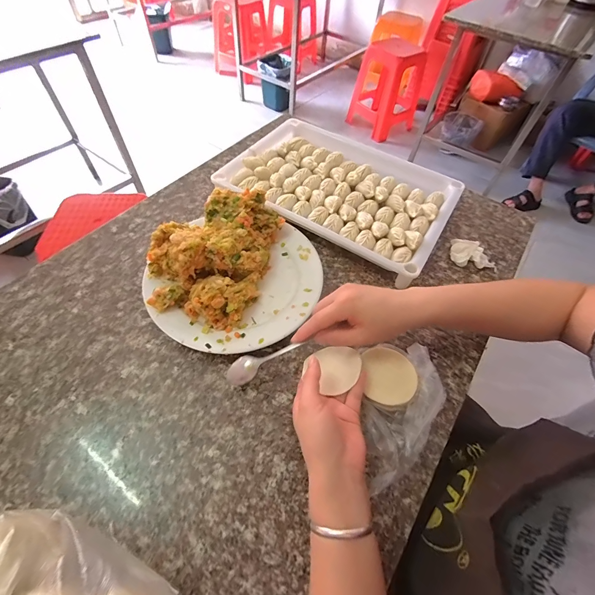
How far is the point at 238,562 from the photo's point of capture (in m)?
0.29

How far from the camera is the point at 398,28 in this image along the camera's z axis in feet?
6.88

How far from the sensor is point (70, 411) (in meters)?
0.36

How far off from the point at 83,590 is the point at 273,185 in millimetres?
526

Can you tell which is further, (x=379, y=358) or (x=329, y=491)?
(x=379, y=358)

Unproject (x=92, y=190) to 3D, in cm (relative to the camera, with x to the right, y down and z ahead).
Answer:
(-107.0, -56.0, 162.9)

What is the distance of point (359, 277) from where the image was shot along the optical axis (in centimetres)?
49.0

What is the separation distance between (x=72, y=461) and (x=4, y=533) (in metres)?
0.09

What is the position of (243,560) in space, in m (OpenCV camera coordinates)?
(-0.051, 0.248, 0.295)

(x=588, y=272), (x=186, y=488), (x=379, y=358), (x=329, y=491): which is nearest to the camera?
(x=329, y=491)

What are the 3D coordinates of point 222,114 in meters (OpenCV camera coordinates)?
(-0.580, -1.410, 2.410)

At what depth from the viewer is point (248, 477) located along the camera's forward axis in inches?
13.12

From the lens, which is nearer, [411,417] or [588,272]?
[411,417]

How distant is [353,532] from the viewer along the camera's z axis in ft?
0.83

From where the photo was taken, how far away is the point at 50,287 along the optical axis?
0.45m

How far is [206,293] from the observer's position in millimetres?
388

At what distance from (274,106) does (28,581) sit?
8.204ft

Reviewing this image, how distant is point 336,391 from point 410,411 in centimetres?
8.8

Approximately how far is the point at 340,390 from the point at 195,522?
7.69 inches

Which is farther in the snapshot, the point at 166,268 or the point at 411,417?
the point at 166,268

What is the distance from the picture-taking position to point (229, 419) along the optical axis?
365mm

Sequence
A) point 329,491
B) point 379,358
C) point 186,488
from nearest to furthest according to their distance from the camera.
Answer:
point 329,491 < point 186,488 < point 379,358

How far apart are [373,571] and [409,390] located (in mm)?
173
